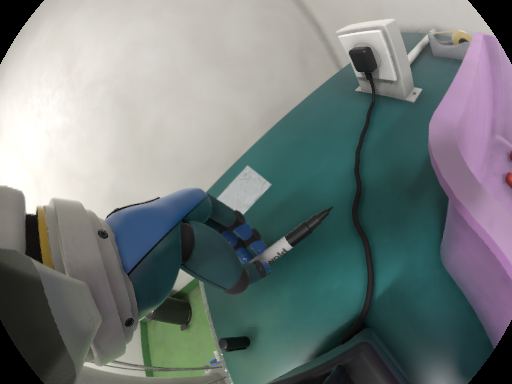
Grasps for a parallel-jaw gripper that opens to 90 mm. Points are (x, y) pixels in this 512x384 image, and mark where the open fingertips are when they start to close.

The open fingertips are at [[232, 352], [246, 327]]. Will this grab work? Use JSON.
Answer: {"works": true}

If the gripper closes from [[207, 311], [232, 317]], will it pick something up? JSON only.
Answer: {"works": false, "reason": "misses"}

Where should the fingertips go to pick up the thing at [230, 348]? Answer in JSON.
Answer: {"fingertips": [[238, 328], [244, 358]]}

